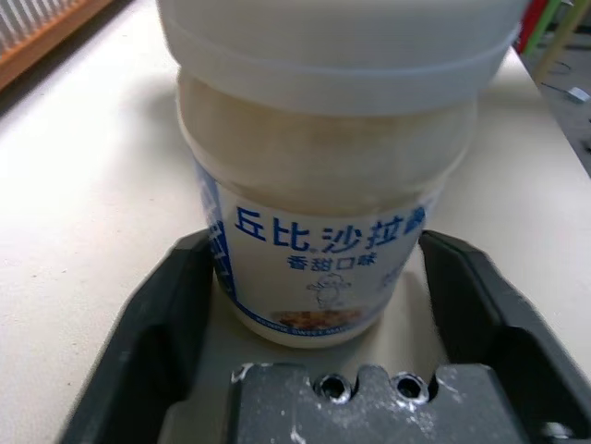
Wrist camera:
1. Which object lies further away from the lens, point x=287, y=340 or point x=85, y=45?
point x=85, y=45
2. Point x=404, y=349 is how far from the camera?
~10.2 centimetres
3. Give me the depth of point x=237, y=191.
~6.3 centimetres
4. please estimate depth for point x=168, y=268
~7.9 centimetres
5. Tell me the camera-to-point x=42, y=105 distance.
~18.1 centimetres
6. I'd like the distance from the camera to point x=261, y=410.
~5.6 centimetres
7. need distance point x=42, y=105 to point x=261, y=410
~19.6 centimetres
